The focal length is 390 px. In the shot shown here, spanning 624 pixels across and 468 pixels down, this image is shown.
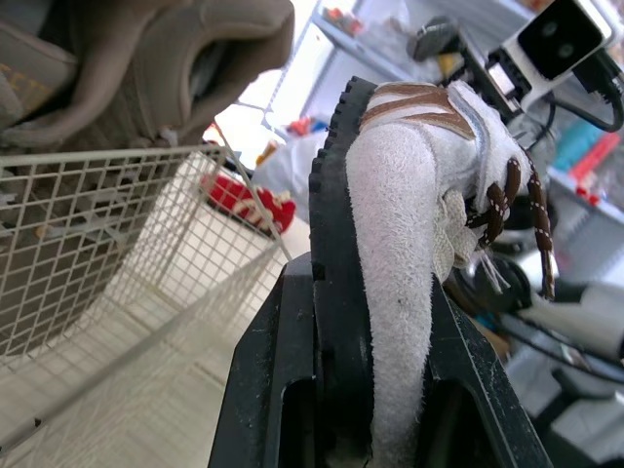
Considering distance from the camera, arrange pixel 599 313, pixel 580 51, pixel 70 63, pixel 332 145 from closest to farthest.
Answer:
pixel 332 145, pixel 70 63, pixel 580 51, pixel 599 313

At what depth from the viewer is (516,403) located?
0.186ft

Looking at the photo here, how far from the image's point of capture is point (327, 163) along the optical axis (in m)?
0.088

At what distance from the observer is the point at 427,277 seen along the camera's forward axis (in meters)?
0.064

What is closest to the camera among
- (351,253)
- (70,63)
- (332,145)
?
(351,253)

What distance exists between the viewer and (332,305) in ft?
0.205

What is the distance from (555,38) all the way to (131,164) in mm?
256

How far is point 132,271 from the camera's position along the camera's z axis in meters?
0.355

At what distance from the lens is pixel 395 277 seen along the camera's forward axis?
0.061 m

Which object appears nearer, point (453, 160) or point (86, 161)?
point (453, 160)

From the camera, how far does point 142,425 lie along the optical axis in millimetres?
273

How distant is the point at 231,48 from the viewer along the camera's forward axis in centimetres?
21.3

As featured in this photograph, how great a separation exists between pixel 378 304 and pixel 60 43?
155 millimetres

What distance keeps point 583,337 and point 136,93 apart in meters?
0.410

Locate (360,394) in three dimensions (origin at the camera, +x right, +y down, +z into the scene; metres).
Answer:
(0.007, 0.024, 0.057)

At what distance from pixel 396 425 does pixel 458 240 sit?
65 mm

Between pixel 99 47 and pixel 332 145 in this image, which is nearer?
pixel 332 145

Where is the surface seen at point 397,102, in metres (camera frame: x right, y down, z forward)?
(0.022, -0.035, 0.103)

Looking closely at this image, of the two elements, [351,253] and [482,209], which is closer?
[351,253]

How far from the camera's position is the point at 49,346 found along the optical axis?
280mm

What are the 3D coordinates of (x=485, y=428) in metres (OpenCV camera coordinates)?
(0.023, 0.027, 0.053)

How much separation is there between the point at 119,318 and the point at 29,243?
0.567 feet

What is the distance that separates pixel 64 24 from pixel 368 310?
0.155m
